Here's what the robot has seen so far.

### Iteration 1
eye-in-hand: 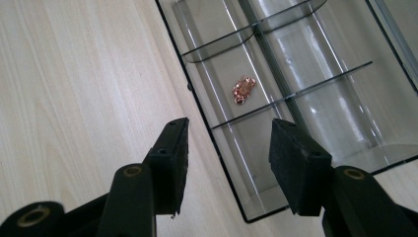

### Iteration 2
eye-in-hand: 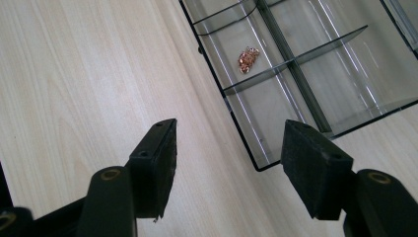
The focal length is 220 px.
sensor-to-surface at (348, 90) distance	17.7 centimeters.
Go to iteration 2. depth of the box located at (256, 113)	18.2 centimeters.
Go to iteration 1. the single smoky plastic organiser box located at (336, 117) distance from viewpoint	16.7 centimeters.
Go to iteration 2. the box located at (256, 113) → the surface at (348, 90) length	7.8 centimeters.
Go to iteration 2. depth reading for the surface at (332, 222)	16.9 centimeters.
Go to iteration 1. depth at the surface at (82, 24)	19.9 centimeters.
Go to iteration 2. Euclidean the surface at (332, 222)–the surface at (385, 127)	8.7 centimeters.
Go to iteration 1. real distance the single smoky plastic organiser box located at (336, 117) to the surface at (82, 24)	23.8 centimeters.
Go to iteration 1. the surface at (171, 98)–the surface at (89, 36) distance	9.8 centimeters.
